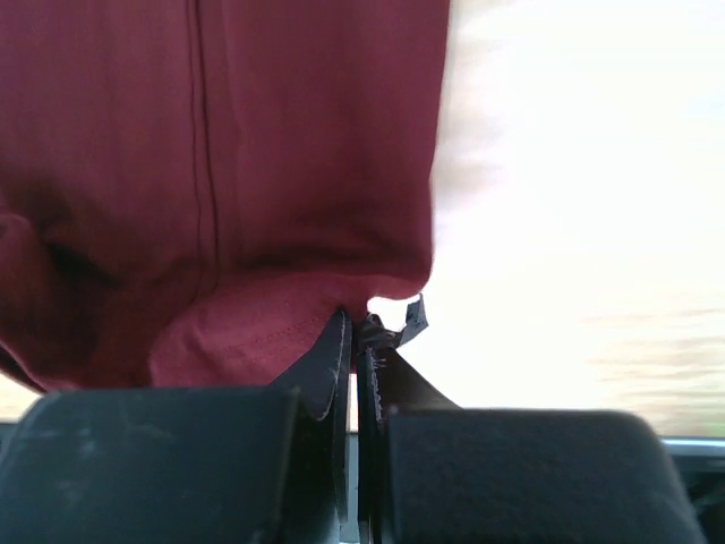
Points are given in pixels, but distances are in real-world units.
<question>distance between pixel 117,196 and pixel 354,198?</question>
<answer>4.8 inches</answer>
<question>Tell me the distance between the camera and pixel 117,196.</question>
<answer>8.7 inches</answer>
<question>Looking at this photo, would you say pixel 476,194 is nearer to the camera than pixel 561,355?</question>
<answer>yes</answer>
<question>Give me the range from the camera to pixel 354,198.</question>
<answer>8.0 inches</answer>
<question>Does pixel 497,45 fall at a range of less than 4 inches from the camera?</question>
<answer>no</answer>
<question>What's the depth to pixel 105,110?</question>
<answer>8.1 inches</answer>
